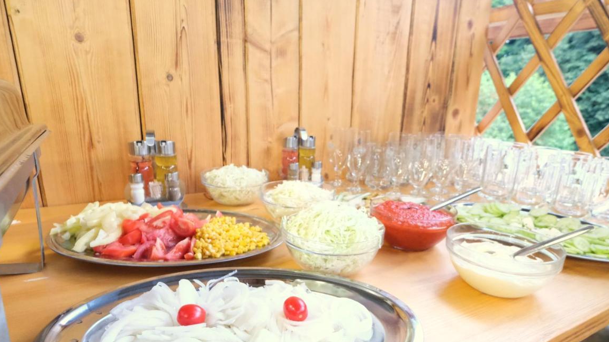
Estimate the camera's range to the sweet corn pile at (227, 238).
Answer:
753 mm
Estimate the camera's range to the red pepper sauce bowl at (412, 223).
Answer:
806 mm
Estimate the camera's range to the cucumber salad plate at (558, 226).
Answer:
914 mm
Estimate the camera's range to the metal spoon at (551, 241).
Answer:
720 mm
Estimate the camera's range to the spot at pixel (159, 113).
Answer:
1018 mm
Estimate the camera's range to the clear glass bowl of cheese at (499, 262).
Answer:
680 mm
